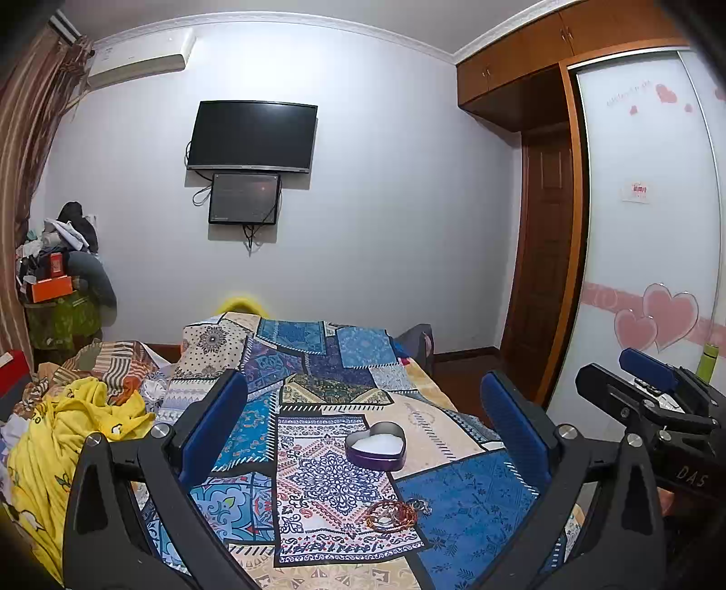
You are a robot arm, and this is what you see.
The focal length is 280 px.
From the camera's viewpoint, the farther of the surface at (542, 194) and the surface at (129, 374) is the surface at (542, 194).
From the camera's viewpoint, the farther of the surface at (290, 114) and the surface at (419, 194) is the surface at (419, 194).
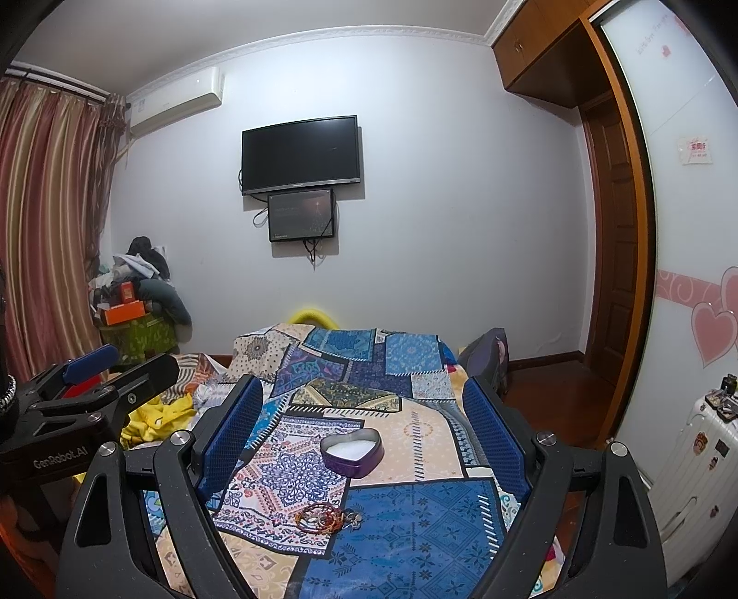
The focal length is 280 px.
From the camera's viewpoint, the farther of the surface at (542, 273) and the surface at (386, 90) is the surface at (542, 273).
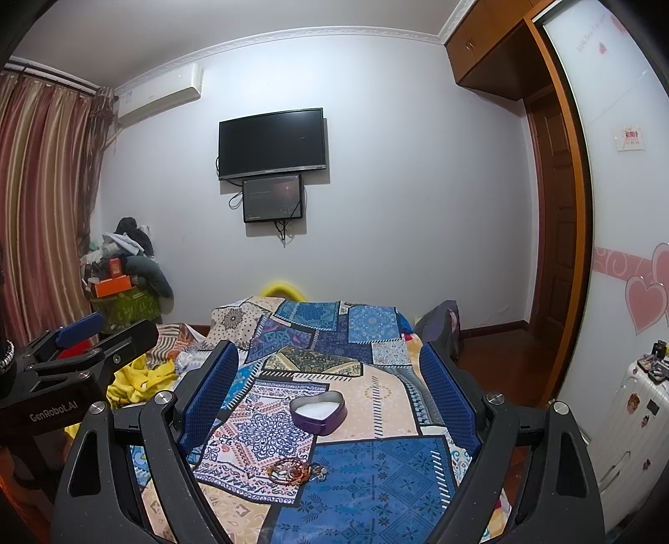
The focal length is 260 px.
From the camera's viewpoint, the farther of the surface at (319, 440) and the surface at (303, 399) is the surface at (303, 399).
